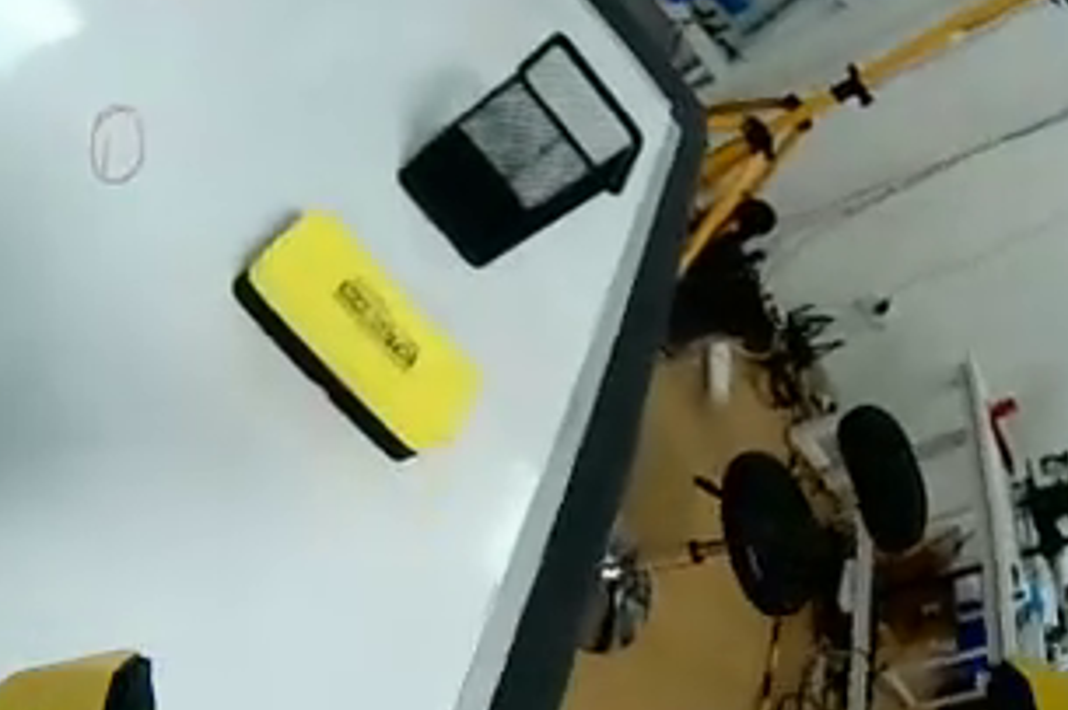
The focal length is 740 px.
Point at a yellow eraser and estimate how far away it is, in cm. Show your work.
Location: (316, 292)
Edges: (271, 241), (452, 437)
Size in the image = √((452 − 271)² + (437 − 241)²) = 267 px
Real size ≈ 11.2 cm
Distance = focal length × real size ÷ size in the image = 740 × 11.2 ÷ 267 = 31.0 cm
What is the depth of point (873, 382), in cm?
314.2
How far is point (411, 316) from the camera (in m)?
0.316
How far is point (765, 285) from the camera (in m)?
2.942
